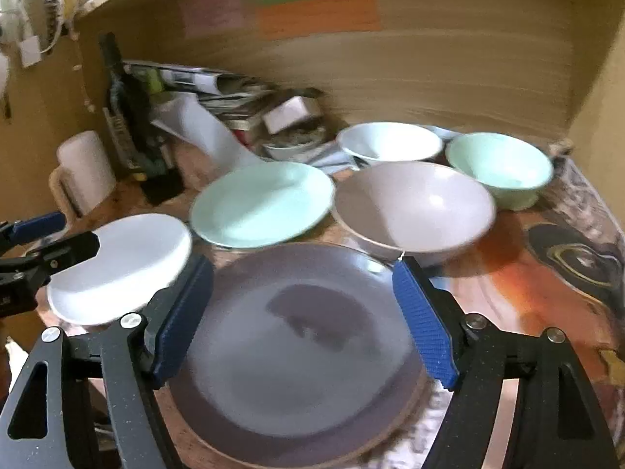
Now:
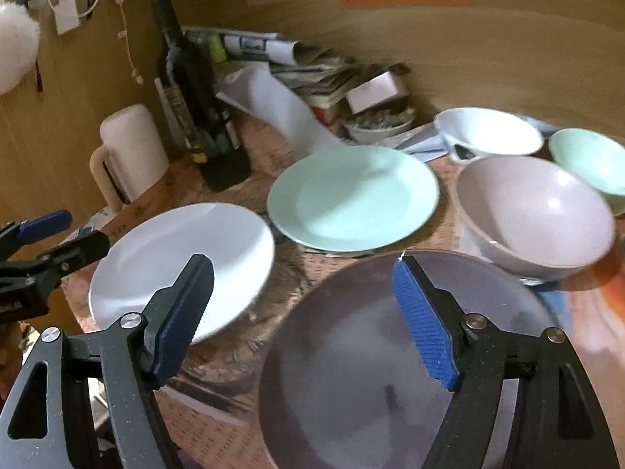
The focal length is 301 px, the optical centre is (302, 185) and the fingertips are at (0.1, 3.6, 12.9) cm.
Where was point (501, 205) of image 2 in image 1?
[387, 205]
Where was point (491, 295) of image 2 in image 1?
[361, 279]
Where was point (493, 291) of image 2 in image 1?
[363, 276]
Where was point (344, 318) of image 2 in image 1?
[237, 303]
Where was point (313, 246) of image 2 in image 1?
[224, 245]
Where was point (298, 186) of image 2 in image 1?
[218, 198]
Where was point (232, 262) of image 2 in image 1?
[155, 261]
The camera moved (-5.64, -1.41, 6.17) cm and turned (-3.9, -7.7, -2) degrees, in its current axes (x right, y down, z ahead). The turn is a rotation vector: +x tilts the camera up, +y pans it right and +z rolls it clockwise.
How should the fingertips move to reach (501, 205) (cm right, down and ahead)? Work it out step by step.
Match in image 1: (387, 205)
Lens distortion: too large to triangulate
Depth by eye ≈ 25.2 cm
Right of the camera ≈ 19.9 cm
Down from the camera ≈ 2.0 cm
From the fingertips = (right, down, depth) - fingertips = (19.9, 2.0, 25.2) - (0.1, 3.6, 12.9) = (19.8, -1.6, 12.3) cm
Between the fingers? no
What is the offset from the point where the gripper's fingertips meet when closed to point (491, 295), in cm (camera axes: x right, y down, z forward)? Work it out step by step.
Match in image 1: (361, 279)
Lens distortion: too large to triangulate
Depth by eye ≈ 17.1 cm
Right of the camera ≈ 13.3 cm
Down from the camera ≈ 7.7 cm
From the fingertips = (right, down, depth) - fingertips = (13.3, 7.7, 17.1) - (0.1, 3.6, 12.9) = (13.2, 4.1, 4.2) cm
Between the fingers? no
